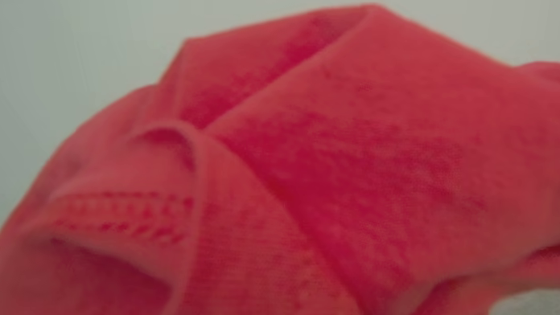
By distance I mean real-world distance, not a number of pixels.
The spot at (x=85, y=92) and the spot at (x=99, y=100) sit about 14 millimeters from each other.
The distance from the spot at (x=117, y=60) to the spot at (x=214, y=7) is 106 millimeters.
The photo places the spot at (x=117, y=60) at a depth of 403 millimeters.
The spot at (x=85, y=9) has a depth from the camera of 383 millimeters.
